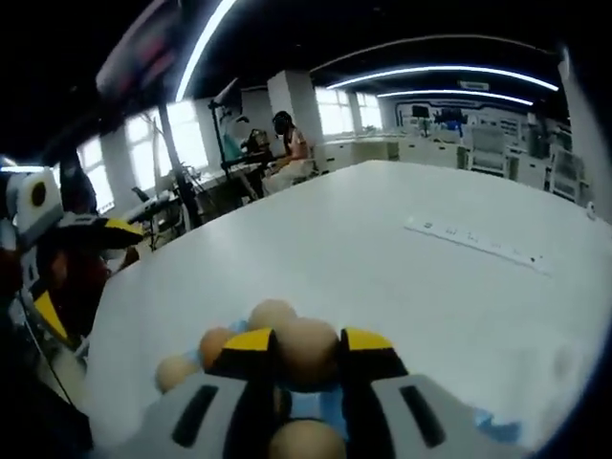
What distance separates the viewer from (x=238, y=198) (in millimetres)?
2060

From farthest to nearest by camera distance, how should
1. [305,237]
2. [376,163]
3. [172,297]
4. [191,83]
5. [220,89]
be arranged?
1. [220,89]
2. [191,83]
3. [376,163]
4. [305,237]
5. [172,297]

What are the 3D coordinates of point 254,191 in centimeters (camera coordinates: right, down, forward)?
(-59.3, -49.5, 212.9)

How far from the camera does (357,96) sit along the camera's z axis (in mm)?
5041

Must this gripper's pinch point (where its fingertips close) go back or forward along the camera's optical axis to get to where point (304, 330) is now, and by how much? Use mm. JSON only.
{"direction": "back", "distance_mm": 24}

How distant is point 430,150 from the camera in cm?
186.3

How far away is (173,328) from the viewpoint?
0.191 m

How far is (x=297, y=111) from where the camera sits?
355.1cm

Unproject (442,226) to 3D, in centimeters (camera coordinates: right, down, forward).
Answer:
(22.6, -1.8, 28.5)

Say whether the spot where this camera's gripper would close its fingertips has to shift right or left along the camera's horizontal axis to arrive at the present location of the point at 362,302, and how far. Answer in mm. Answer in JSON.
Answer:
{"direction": "right", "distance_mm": 44}

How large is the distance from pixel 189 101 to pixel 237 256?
472.5cm

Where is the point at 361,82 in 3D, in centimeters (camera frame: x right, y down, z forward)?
(156.2, -450.2, 444.9)

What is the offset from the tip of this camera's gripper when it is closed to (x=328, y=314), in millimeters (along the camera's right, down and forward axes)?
(9, 22, 61)

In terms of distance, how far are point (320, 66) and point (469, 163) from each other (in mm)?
3673

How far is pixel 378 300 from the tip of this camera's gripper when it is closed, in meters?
0.087

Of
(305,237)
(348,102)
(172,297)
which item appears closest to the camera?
(172,297)

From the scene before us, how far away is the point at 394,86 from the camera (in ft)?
14.806

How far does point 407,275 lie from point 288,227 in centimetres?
24.7

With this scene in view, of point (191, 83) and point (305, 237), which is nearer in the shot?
point (305, 237)

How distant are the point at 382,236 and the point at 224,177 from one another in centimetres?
183.4

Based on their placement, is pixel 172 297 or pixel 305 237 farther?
pixel 305 237

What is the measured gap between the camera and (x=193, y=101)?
312.2 centimetres

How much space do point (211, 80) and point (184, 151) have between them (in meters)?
1.638

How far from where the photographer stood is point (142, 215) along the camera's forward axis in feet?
1.382

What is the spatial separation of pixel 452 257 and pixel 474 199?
0.275m

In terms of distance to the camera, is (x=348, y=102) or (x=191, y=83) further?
(x=348, y=102)

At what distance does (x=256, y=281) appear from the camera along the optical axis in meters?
0.255
